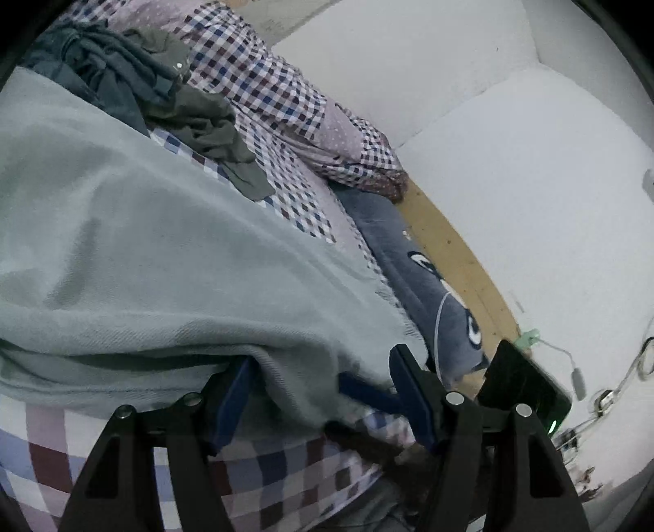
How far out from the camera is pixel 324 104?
788 millimetres

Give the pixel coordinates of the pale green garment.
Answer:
(164, 253)

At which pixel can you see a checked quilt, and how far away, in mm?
(286,102), 684 mm

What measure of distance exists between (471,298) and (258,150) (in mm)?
1014

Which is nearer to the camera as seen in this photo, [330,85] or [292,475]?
[292,475]

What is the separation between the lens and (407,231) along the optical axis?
1.094m

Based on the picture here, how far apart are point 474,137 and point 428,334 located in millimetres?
1347

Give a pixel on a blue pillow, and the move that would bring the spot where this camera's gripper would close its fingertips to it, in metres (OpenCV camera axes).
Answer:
[408,271], offset (0.313, -0.076, 0.745)

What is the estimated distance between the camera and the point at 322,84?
1.021m

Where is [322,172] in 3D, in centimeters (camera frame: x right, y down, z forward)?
(0.0, -47.2, 100.1)

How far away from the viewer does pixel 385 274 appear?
913 mm

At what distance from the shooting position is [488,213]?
41.91 inches

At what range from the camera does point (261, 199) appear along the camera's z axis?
0.399m

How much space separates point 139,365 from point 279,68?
3.028 ft

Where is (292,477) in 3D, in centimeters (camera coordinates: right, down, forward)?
(-2.5, 15.6, 15.5)

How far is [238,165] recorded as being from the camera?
38.4cm

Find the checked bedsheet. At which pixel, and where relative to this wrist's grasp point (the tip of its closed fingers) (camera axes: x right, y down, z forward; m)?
(253,467), offset (-0.047, 0.092, 0.003)

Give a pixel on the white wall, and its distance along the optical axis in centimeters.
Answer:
(511, 143), 103.2 centimeters

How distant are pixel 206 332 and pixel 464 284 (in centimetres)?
115.4

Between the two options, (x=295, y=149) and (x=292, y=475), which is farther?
(x=295, y=149)

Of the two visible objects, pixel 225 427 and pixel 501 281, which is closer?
pixel 225 427

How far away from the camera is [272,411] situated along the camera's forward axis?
16.8 cm
